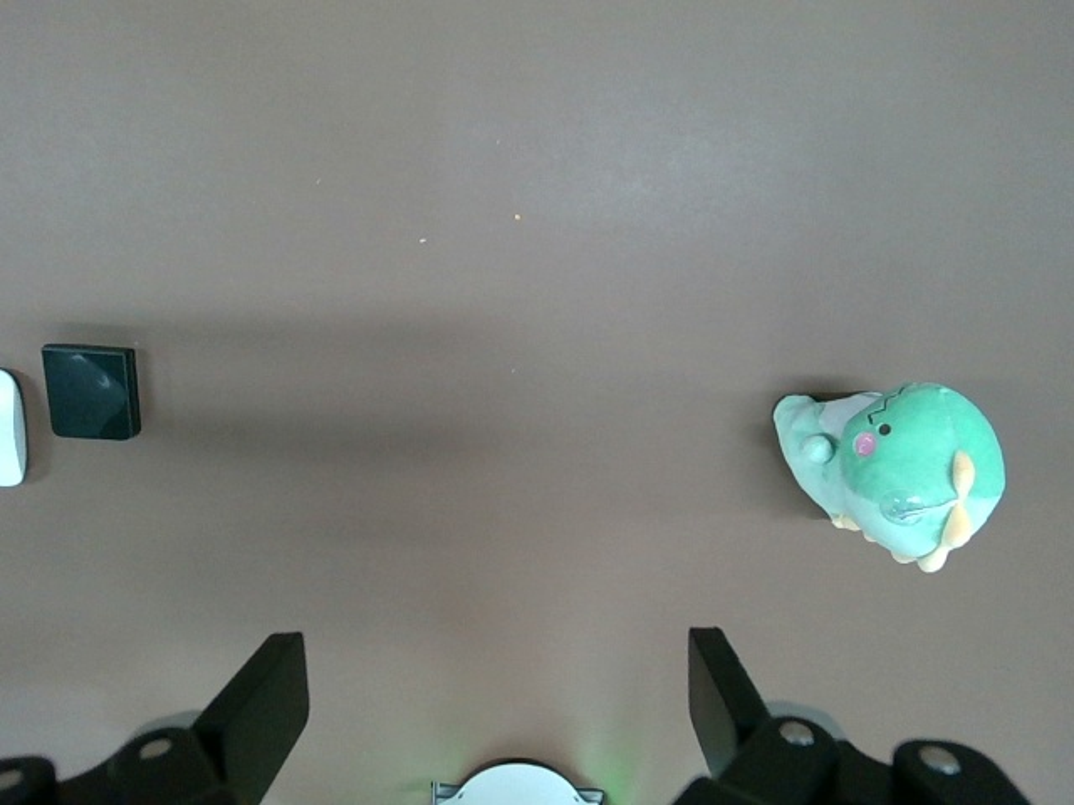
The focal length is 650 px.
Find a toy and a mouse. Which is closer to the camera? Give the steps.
Toy: pixel (900, 465), depth ≈ 43.7 cm
Mouse: pixel (12, 420), depth ≈ 57.7 cm
Depths: 43.7 < 57.7
Answer: toy
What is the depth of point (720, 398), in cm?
59.4
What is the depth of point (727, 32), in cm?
51.5
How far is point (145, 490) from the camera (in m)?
0.614
